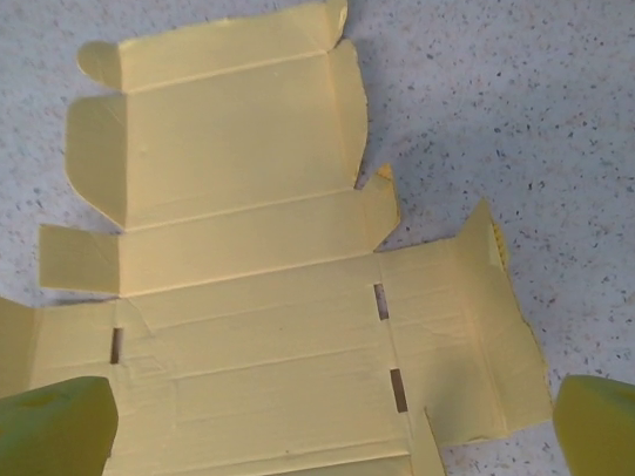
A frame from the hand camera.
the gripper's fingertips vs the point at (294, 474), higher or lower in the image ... higher
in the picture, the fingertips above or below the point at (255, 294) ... below
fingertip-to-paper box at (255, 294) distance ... 17 cm
